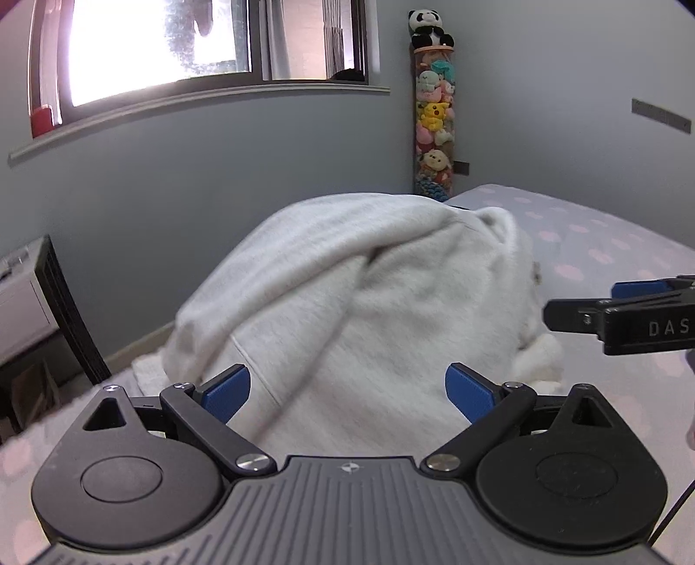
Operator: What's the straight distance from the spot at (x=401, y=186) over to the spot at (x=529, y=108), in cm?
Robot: 95.6 centimeters
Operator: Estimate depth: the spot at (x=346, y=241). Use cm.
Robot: 24.2 centimeters
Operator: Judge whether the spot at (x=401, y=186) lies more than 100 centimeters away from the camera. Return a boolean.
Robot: true
